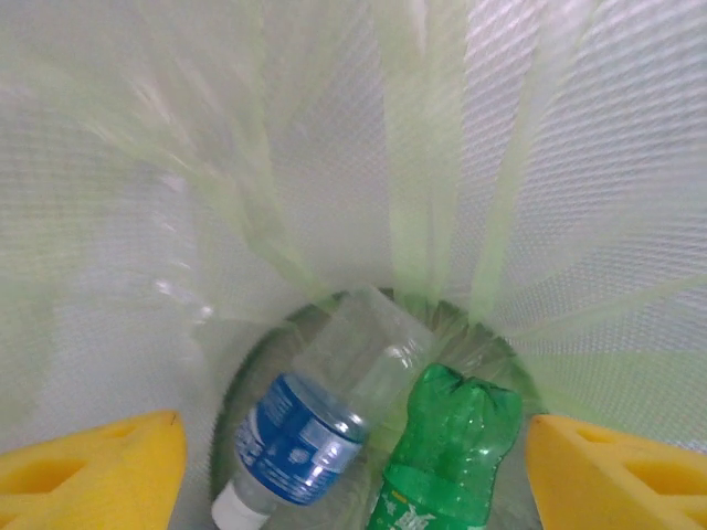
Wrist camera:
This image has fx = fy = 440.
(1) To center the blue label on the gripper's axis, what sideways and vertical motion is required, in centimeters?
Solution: 3.1 centimeters to the left and 10.7 centimeters down, roughly.
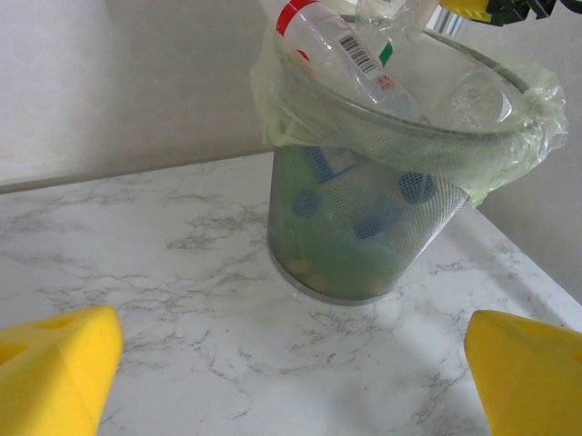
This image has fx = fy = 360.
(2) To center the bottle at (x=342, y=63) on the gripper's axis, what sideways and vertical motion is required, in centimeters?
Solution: 4.1 centimeters to the right and 3.6 centimeters up, roughly.
